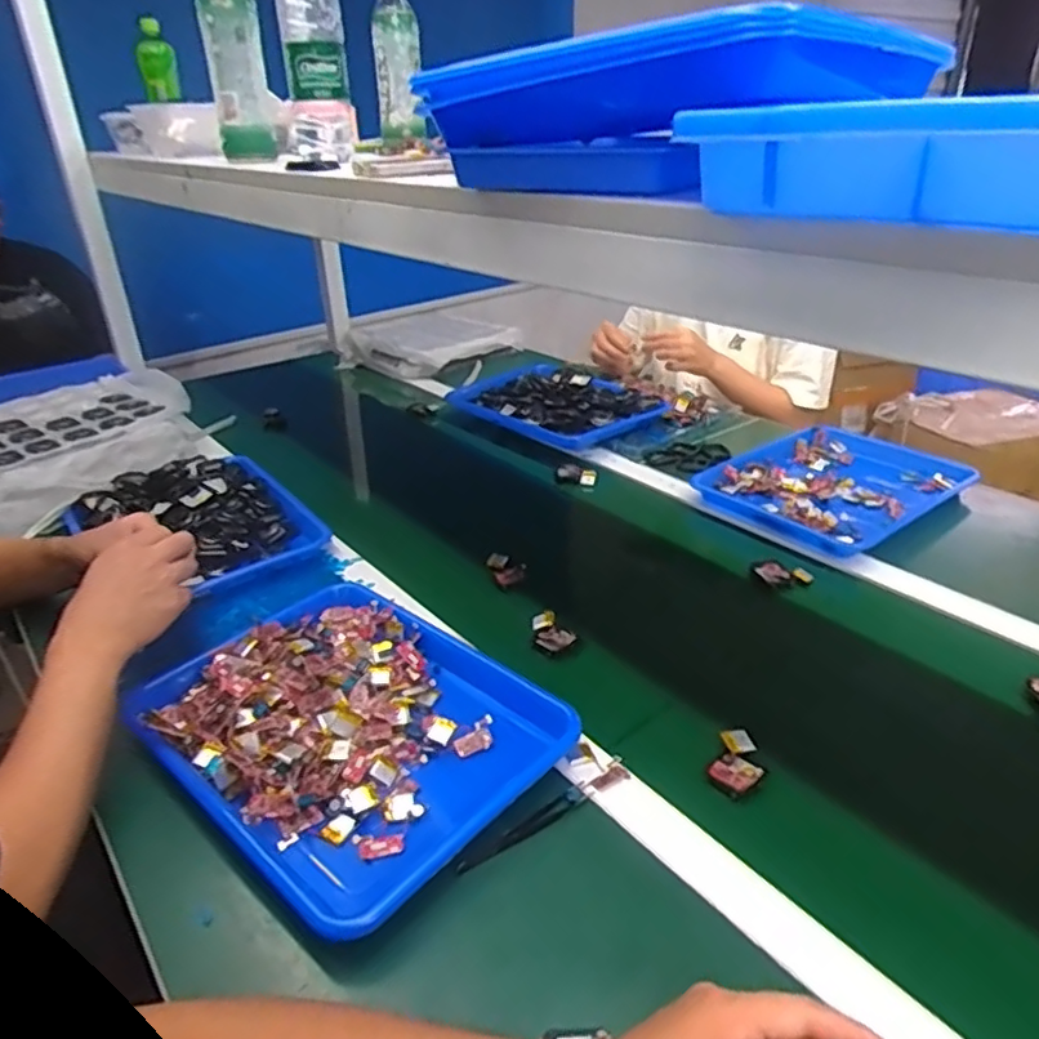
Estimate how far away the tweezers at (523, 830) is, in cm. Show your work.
Edges: (458, 874), (586, 789)
Actual size across the line of sight: about 11.4 cm
Size in pixels = sqrt((586 - 458)^2 + (874 - 789)^2) = 154 px
Focal length: about 750 px
Depth = focal length * actual size / size in pixels = 750 * 11.4 / 154 = 55.5 cm
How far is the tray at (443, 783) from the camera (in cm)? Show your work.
Edges: (309, 929), (558, 697)
Actual size across the line of sight: about 28.6 cm
Size in pixels = sqrt((558 - 309)^2 + (929 - 697)^2) = 340 px
Depth = focal length * actual size / size in pixels = 750 * 28.6 / 340 = 63.1 cm
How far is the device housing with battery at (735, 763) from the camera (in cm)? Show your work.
Edges: (735, 728), (735, 798)
Actual size across the line of sight: about 5.5 cm
Size in pixels = 798 - 728 = 70 px
Depth = focal length * actual size / size in pixels = 750 * 5.5 / 70 = 58.9 cm
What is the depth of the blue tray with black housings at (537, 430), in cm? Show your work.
Edges: (446, 398), (668, 410)
Actual size across the line of sight: about 38.5 cm
Size in pixels = sqrt((668 - 446)^2 + (410 - 398)^2) = 222 px
Depth = focal length * actual size / size in pixels = 750 * 38.5 / 222 = 130.1 cm
